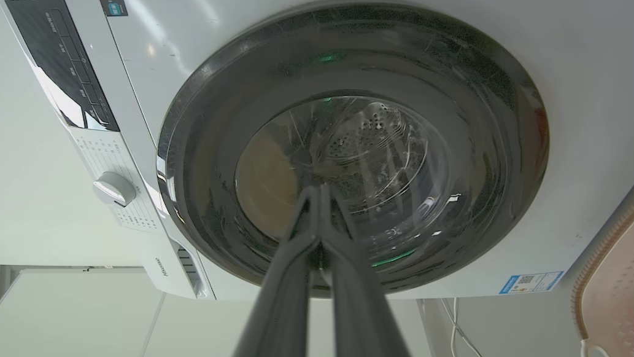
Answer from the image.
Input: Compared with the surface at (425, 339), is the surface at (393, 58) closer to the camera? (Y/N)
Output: Y
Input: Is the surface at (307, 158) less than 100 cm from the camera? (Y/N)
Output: Y
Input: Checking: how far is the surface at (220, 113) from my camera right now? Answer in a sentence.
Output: The estimated depth of the surface at (220, 113) from the camera is 32.4 cm.
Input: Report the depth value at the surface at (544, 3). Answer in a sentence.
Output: In camera coordinates, the surface at (544, 3) has a depth of 29.6 cm.
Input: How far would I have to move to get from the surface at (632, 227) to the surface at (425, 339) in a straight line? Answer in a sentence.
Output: The surface at (425, 339) lies at a distance from the surface at (632, 227) of about 122.9 cm.
